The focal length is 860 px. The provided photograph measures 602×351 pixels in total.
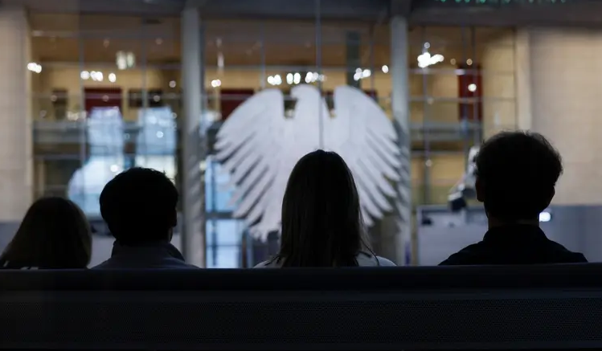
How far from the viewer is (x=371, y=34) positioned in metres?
16.3

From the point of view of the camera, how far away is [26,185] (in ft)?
49.7

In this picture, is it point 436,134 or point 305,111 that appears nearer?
point 305,111

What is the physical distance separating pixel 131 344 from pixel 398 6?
14.6 metres

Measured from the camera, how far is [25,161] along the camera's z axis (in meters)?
15.1

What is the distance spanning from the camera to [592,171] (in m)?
17.5

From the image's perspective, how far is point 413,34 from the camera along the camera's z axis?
54.5ft

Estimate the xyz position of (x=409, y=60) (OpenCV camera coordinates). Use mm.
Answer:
(2128, -2254, 16737)

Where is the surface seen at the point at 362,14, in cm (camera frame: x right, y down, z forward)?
(115, -300, 1591)

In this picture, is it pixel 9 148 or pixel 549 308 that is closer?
pixel 549 308

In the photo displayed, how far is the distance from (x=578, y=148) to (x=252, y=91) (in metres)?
6.86

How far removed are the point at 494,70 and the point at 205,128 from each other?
19.7 ft

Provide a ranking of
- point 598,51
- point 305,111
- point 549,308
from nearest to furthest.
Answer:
1. point 549,308
2. point 305,111
3. point 598,51

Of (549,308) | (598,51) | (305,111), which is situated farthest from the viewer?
(598,51)

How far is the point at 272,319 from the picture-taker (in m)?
1.93

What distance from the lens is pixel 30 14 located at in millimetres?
15240

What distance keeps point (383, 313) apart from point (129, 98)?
14.7m

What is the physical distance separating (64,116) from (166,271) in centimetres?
1444

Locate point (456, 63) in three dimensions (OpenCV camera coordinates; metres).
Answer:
(3.11, -2.24, 17.01)

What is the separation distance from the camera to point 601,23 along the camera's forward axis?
54.7ft

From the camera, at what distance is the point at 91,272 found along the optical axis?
1963 mm

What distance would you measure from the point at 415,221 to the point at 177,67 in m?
5.40

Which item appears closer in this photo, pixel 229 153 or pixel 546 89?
pixel 229 153
